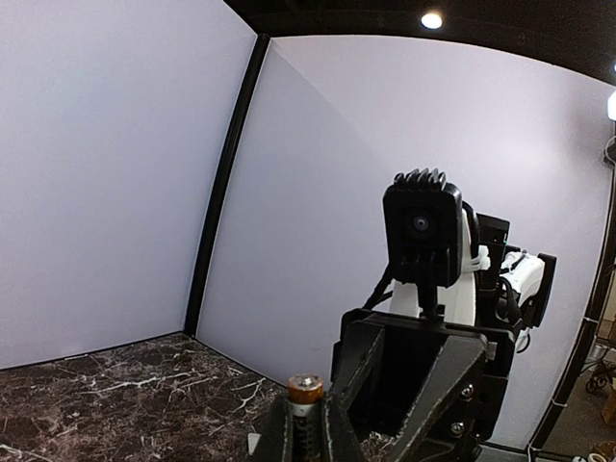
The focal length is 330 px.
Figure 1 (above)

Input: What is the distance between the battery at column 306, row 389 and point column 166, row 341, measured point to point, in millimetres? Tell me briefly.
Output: ~851 millimetres
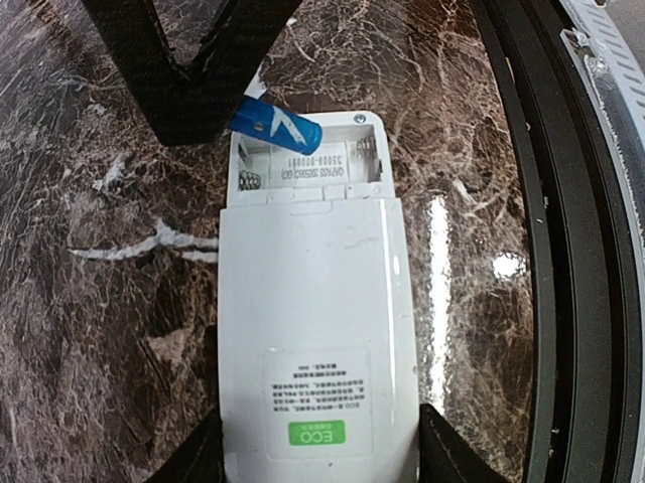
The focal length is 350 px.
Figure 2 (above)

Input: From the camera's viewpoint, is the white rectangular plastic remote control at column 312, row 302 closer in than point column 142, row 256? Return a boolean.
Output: True
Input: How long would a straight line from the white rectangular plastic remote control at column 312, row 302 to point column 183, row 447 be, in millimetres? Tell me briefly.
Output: ~51 millimetres
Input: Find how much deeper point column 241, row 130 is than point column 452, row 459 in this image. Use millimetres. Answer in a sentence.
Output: Point column 241, row 130 is 22 millimetres farther back.
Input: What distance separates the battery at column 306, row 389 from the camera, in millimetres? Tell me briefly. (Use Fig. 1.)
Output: Roughly 87 millimetres from the viewpoint.
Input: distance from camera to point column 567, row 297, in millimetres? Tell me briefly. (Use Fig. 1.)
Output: 556 millimetres or so.
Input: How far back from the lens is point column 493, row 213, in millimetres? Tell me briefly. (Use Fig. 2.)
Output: Roughly 115 millimetres from the viewpoint.
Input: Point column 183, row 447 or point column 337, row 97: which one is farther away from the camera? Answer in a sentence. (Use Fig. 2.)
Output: Point column 337, row 97 is the more distant one.
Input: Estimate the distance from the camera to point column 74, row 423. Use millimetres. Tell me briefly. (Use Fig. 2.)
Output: Close to 98 millimetres.
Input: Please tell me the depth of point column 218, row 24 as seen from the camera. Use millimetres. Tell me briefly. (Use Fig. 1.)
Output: Roughly 770 millimetres from the viewpoint.
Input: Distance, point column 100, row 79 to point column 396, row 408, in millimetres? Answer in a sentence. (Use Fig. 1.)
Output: That's roughly 721 millimetres.
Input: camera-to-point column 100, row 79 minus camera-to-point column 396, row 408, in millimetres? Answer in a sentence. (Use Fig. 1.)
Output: My estimate is 380 millimetres.
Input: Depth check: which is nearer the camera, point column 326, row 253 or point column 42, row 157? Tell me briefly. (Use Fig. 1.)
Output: Point column 42, row 157, by the look of it.
